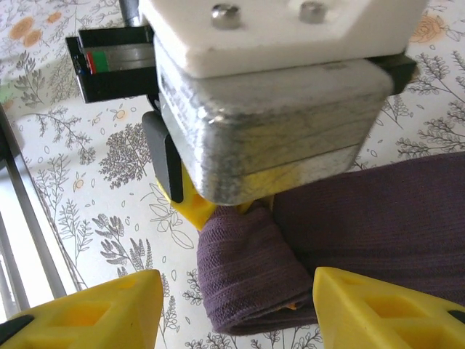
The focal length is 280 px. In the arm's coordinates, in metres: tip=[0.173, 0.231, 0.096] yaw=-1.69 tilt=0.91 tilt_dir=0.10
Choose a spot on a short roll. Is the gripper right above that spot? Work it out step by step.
Short roll: at (250, 281)
Where the gripper would land: (259, 288)
Gap right in the image ≈ -0.004 m
Gap up in the image ≈ 0.003 m
Image right, in the arm's axes = (cos(yaw), sin(yaw)) = (cos(-1.69), sin(-1.69)) = (-0.119, -0.993)
Image up, in the arm's axes = (-sin(yaw), cos(yaw)) = (0.993, -0.119)
Move = gap right × image right + gap up × image up = -0.004 × (-0.119, -0.993) + 0.003 × (0.993, -0.119) = (0.003, 0.004) m
Target = tip + move = (0.173, 0.231) + (0.003, 0.004) = (0.176, 0.235) m
Length of the move = √(0.003² + 0.004²) = 0.005 m
Lined up (within 0.02 m)? 0.005 < 0.02, so yes
